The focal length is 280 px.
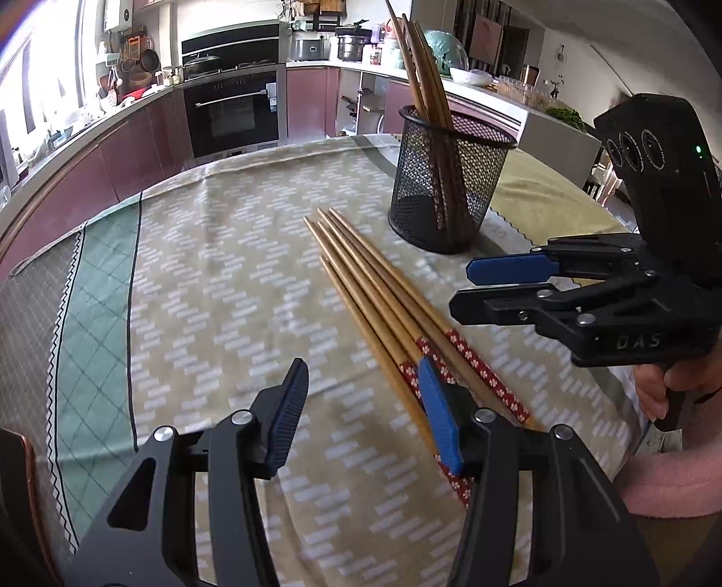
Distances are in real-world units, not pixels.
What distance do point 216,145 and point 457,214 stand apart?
7.954 ft

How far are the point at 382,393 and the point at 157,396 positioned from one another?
128 mm

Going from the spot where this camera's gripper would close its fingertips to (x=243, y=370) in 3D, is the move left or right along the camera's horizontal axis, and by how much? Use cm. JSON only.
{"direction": "left", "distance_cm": 6.5}

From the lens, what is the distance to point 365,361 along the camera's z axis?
5.85 inches

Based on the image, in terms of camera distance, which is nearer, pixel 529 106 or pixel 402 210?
pixel 402 210

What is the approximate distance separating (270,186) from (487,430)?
281 millimetres

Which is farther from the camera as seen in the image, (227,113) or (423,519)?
(227,113)

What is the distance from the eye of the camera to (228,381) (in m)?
0.13

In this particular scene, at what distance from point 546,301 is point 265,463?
11.9 cm

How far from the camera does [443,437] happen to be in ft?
0.25

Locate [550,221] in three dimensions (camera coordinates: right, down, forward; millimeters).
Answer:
(231, -88, 278)

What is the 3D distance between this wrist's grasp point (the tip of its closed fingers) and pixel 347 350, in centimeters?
2.4

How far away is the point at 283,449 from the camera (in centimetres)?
7.6

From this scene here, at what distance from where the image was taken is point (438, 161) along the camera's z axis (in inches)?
6.51

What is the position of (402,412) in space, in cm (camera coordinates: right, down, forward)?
(2.0, 6.1, 13.1)

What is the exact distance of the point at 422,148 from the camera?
167 mm

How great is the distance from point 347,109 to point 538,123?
1556 millimetres

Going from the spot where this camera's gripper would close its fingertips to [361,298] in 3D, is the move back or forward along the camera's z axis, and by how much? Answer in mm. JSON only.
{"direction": "forward", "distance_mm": 43}

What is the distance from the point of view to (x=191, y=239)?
0.20 metres

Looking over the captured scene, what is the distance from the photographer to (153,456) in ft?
0.17

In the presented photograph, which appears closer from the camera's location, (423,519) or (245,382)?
(423,519)

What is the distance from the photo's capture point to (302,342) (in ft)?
0.50

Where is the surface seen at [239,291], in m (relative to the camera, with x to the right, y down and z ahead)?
(-0.082, -0.001, 0.172)

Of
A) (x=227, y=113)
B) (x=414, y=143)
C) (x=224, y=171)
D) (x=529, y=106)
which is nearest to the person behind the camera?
(x=414, y=143)

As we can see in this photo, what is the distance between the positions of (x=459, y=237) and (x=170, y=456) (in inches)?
8.61

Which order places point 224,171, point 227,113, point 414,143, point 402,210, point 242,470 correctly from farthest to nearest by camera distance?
point 227,113
point 224,171
point 402,210
point 414,143
point 242,470

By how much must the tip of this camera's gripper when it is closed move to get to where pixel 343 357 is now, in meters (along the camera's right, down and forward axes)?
(-0.011, 0.001, 0.019)
